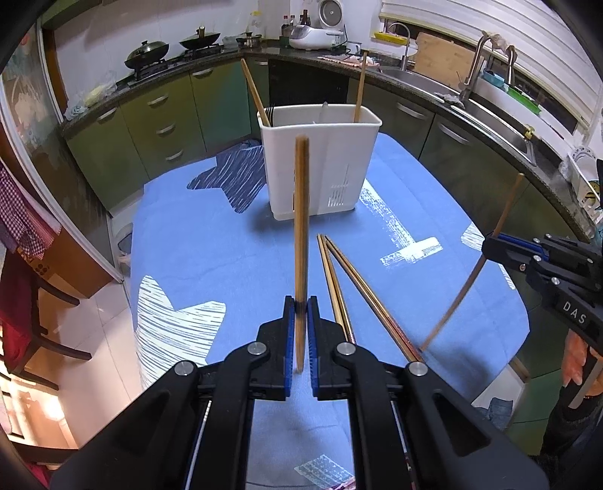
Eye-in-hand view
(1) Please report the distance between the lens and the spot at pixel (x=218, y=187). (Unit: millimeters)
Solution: About 398 mm
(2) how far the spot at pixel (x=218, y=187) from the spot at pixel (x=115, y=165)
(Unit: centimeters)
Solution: About 131.5 cm
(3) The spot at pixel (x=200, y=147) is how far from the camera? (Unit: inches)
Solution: About 58.9 in
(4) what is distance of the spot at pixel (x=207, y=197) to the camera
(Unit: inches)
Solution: About 15.1 in
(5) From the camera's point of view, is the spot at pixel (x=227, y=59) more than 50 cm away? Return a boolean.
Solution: True
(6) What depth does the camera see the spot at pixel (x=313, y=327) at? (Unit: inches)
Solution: About 3.7 in
